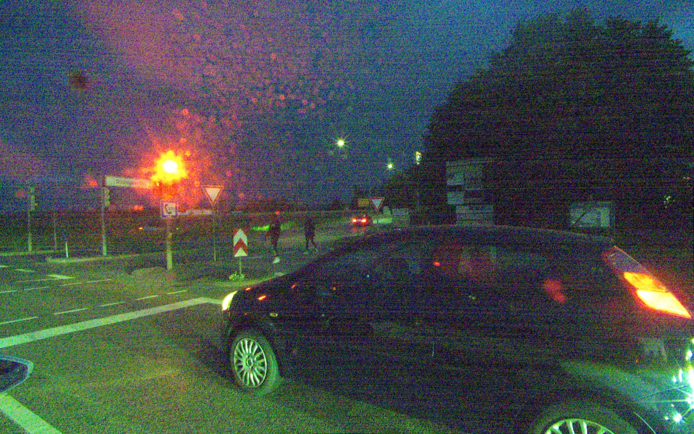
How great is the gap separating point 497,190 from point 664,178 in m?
8.26

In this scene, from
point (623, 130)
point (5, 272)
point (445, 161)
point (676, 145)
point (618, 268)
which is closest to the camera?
point (618, 268)

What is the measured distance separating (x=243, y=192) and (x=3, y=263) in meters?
10.3

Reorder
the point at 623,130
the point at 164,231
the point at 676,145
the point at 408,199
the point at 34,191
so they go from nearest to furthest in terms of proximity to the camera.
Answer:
the point at 676,145 < the point at 623,130 < the point at 34,191 < the point at 164,231 < the point at 408,199

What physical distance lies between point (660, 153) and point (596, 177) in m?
2.94

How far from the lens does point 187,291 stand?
8247 millimetres

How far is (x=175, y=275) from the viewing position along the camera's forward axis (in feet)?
35.0

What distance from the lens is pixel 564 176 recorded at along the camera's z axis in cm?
2037

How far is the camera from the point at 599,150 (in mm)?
20275

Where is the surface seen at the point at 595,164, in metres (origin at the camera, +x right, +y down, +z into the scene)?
(12.45, -2.84, 17.79)

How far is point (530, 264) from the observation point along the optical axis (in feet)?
7.02

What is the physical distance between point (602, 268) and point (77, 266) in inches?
662

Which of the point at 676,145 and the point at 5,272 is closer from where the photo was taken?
the point at 5,272

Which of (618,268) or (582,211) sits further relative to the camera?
(582,211)

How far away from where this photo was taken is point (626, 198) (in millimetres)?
18268

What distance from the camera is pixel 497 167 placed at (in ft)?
68.3

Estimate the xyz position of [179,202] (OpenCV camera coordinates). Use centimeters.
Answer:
(-578, -69, 1218)

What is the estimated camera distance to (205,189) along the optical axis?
13.5 metres

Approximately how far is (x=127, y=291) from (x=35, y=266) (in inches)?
339

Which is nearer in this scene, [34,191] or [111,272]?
[111,272]

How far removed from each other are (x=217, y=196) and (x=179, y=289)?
596 centimetres

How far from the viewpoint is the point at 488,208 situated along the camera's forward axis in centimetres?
2425

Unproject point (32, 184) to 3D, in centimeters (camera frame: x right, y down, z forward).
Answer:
(-1879, -222, 2119)
